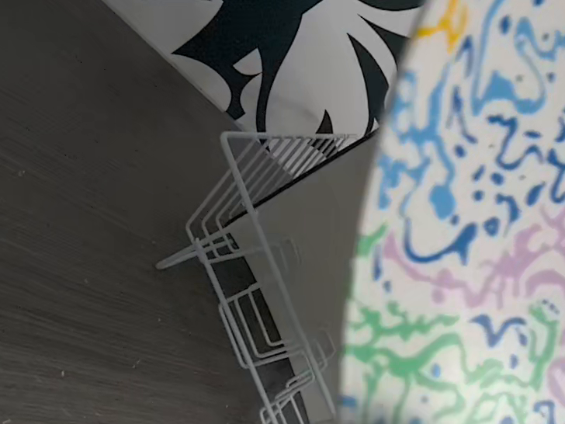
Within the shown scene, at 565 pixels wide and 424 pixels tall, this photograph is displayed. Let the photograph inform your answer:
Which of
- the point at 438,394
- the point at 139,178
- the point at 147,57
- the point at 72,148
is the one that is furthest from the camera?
the point at 147,57

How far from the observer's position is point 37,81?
15.66 inches

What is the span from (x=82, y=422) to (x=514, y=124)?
302mm

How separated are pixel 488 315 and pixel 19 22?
407mm

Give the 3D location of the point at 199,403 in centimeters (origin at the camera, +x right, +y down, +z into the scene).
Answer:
(-6.3, 14.1, 40.3)

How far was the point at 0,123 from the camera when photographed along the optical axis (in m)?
0.355

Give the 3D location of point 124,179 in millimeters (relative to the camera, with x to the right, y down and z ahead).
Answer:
(-124, -23, 434)

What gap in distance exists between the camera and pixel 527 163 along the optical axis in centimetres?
10.6

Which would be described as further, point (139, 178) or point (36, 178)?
point (139, 178)

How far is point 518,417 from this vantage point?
0.113 metres

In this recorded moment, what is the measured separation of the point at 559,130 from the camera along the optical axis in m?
0.109

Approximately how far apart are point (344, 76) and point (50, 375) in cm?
47.8

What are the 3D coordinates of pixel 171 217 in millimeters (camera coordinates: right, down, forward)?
(-94, 6, 468)

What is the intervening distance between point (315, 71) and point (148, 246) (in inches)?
12.67

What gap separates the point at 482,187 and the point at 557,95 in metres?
0.028

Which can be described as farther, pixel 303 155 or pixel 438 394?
pixel 303 155

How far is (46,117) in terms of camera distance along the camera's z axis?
1.283 ft

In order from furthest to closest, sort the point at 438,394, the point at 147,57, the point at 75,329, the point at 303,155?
the point at 303,155, the point at 147,57, the point at 75,329, the point at 438,394

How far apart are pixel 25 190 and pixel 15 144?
0.031 m

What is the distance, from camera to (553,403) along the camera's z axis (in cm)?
11.9

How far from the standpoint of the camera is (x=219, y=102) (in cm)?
66.4

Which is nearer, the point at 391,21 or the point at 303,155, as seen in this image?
the point at 391,21

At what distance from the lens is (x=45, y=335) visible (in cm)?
31.9
